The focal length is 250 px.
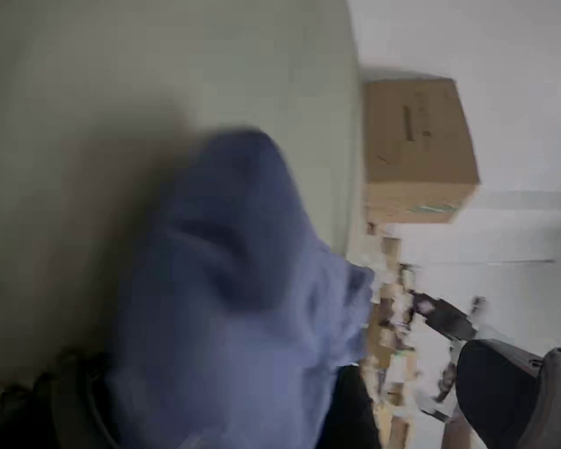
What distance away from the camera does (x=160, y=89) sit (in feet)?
0.29

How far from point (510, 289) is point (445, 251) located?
1.38 meters

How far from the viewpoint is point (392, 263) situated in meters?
1.92

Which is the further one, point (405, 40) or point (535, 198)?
point (535, 198)

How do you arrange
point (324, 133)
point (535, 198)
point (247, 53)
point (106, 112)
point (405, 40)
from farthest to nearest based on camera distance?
point (535, 198) → point (405, 40) → point (324, 133) → point (247, 53) → point (106, 112)

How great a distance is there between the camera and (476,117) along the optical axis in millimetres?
1107

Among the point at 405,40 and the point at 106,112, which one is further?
the point at 405,40

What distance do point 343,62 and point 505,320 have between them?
164.21 inches

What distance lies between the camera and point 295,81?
233 mm

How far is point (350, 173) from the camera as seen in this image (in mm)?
603

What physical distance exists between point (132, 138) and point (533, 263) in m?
4.64

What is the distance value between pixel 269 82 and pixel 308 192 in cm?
13.7

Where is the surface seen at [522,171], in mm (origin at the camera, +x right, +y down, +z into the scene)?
(2015, -469, 1417)

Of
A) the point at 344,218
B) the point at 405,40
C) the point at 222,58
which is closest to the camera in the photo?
the point at 222,58

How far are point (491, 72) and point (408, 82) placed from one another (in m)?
0.46

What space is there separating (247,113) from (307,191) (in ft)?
0.46

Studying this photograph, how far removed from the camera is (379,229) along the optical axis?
1.49 metres

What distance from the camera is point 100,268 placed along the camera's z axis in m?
0.07

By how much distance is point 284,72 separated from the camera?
0.669ft

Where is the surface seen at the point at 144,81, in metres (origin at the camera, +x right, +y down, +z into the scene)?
(-0.055, -0.055, 0.080)

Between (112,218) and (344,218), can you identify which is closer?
(112,218)

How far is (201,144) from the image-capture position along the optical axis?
0.383ft

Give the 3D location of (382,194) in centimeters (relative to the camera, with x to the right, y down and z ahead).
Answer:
(43.6, -13.2, 101.4)
